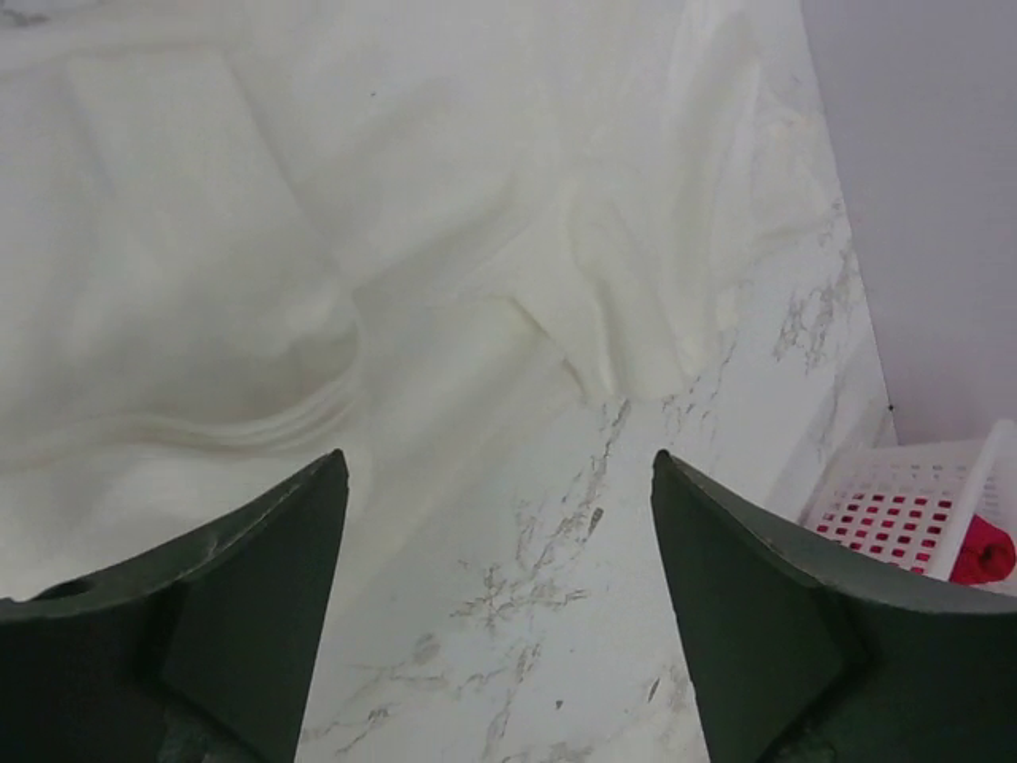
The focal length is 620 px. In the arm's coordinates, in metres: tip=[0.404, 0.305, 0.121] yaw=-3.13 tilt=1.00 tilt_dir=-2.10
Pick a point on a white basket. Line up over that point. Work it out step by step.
White basket: at (906, 509)
Where the gripper would land: (336, 430)
Offset right in the picture ≈ 0.362 m
Offset up in the picture ≈ -0.078 m
Picture right, in the arm's axes = (cos(yaw), sin(yaw)) = (cos(-3.13), sin(-3.13)) = (-1.000, -0.012)
Picture up, in the arm's axes = (-sin(yaw), cos(yaw)) = (0.012, -1.000)
Move = offset right × picture right + offset up × picture up = 0.362 × (-1.000, -0.012) + (-0.078) × (0.012, -1.000) = (-0.363, 0.074) m
New position = tip + move = (0.404, 0.305) + (-0.363, 0.074) = (0.041, 0.379) m
Distance to move = √((-0.363)² + 0.074²) = 0.370 m
Lined up already (within 0.02 m)? 0.370 ≥ 0.02, so no
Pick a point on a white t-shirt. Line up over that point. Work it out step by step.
White t-shirt: at (318, 239)
Where the gripper would land: (336, 430)
Offset right in the picture ≈ -0.005 m
Offset up in the picture ≈ 0.067 m
Picture right, in the arm's axes = (cos(yaw), sin(yaw)) = (cos(-3.13), sin(-3.13)) = (-1.000, -0.012)
Picture up, in the arm's axes = (-sin(yaw), cos(yaw)) = (0.012, -1.000)
Move = offset right × picture right + offset up × picture up = -0.005 × (-1.000, -0.012) + 0.067 × (0.012, -1.000) = (0.006, -0.067) m
New position = tip + move = (0.404, 0.305) + (0.006, -0.067) = (0.410, 0.238) m
Distance to move = √(0.006² + (-0.067)²) = 0.067 m
Lined up already (within 0.02 m)? 0.067 ≥ 0.02, so no
